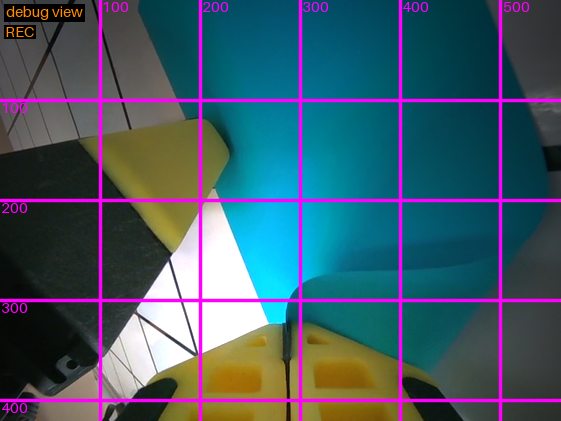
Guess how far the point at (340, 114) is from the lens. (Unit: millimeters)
78 mm
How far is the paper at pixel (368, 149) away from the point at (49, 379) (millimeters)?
104 mm
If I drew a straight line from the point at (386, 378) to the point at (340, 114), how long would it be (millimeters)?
55 mm
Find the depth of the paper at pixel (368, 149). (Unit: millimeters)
76 mm
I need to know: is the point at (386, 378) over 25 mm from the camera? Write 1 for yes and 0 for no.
1
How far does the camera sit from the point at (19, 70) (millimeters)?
322 mm
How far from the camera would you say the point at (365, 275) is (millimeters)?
78 mm
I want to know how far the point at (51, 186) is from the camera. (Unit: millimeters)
80 mm
